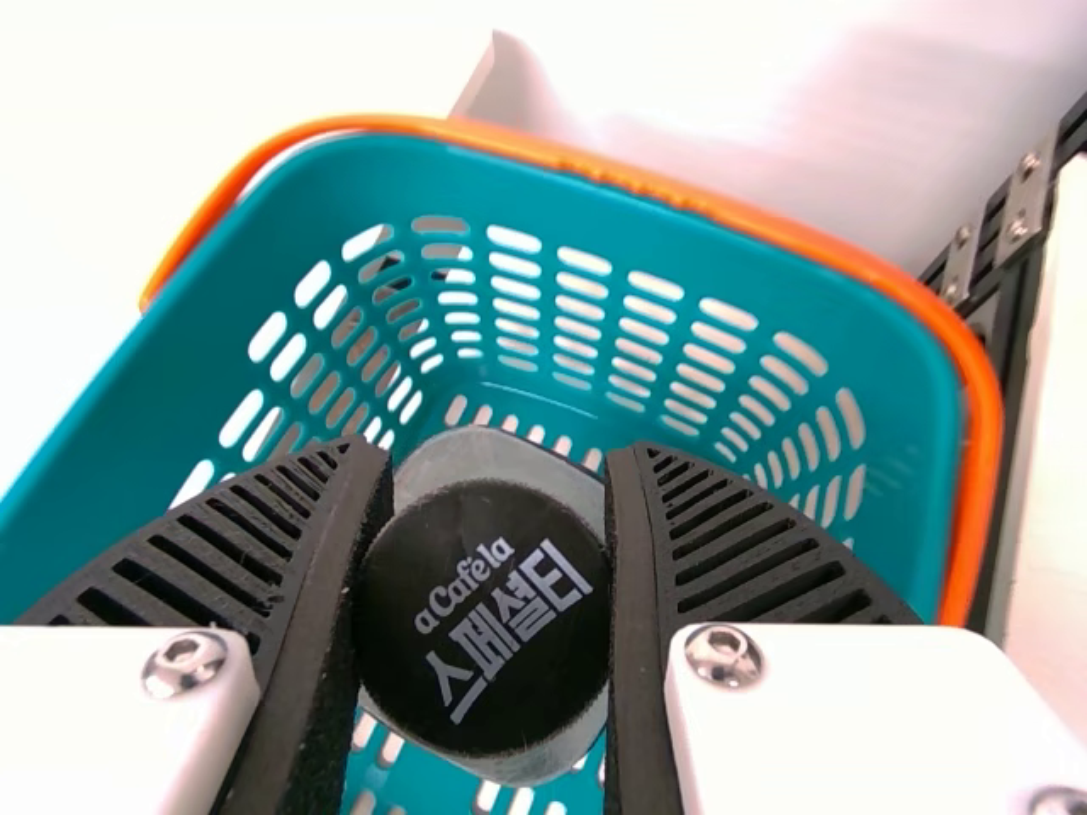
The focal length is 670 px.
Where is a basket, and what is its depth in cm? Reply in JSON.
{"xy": [420, 279], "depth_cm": 33.5}
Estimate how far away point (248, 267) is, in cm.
24.6
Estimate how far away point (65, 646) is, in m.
0.066
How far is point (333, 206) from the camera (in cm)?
27.3
